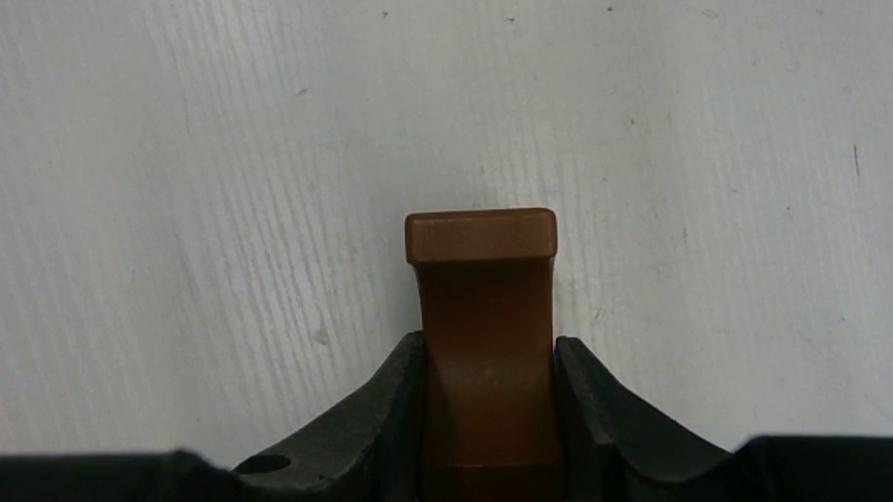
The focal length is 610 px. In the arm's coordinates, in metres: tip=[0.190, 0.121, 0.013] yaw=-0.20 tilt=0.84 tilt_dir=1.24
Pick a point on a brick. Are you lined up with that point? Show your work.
Brick: pixel (478, 240)
Going straight down, the gripper lands at: (497, 334)
Gap right in the image ≈ -0.007 m
Gap up in the image ≈ 0.023 m
Image right, in the arm's axes = (cos(yaw), sin(yaw)) = (cos(-0.20), sin(-0.20)) = (0.980, -0.199)
Image up, in the arm's axes = (-sin(yaw), cos(yaw)) = (0.199, 0.980)
Move = gap right × image right + gap up × image up = -0.007 × (0.980, -0.199) + 0.023 × (0.199, 0.980) = (-0.002, 0.024) m
Goal = tip + move = (0.190, 0.121) + (-0.002, 0.024) = (0.188, 0.145) m
Length of the move = √((-0.002)² + 0.024²) = 0.024 m
Lined up (within 0.02 m)? 0.024 ≥ 0.02, so no
